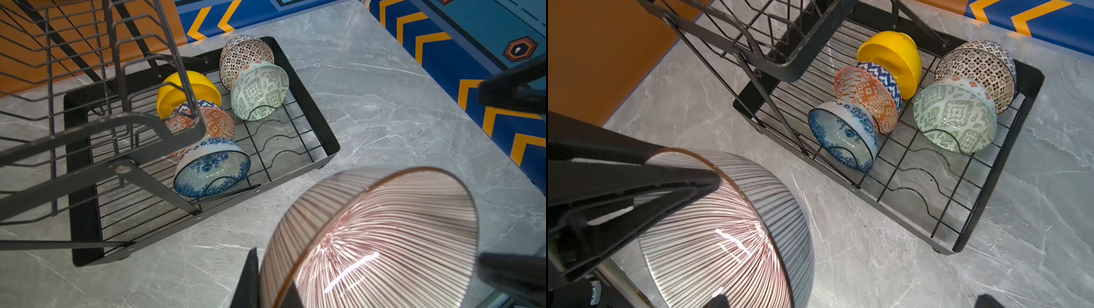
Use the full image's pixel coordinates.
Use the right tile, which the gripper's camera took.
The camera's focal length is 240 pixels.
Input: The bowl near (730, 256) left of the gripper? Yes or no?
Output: yes
